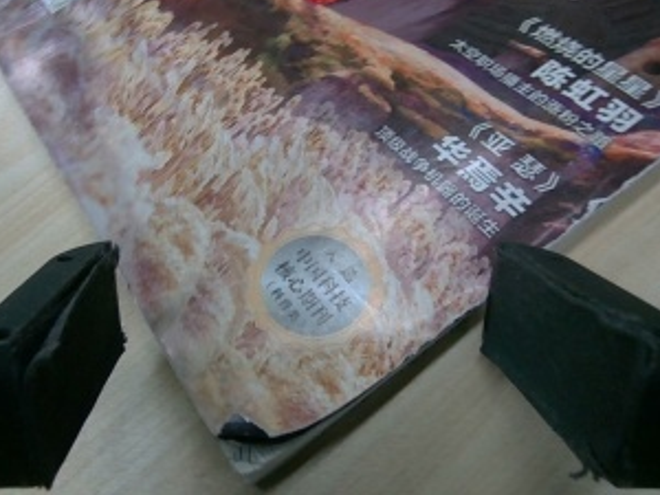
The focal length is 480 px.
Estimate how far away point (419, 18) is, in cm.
12.1
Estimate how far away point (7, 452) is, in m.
0.06
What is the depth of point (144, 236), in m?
0.11
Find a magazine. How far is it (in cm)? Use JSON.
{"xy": [317, 126], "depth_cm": 11.1}
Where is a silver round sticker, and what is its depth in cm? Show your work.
Position in the image: (317, 278)
Edge pixels: (262, 286), (368, 286)
Size in the image = 368 − 262 = 106 px
True size ≈ 2.1 cm
Depth = focal length × true size / size in the image = 480 × 2.1 / 106 = 9.5 cm
